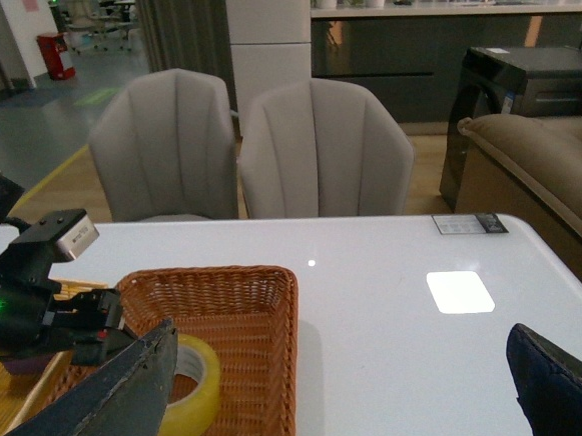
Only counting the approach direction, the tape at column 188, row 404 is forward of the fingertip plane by 0.180 m.
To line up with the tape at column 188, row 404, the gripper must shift left.
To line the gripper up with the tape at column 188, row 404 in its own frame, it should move 0.126 m left and 0.258 m down.
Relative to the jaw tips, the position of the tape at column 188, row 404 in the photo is lower.
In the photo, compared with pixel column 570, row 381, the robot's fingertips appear higher.
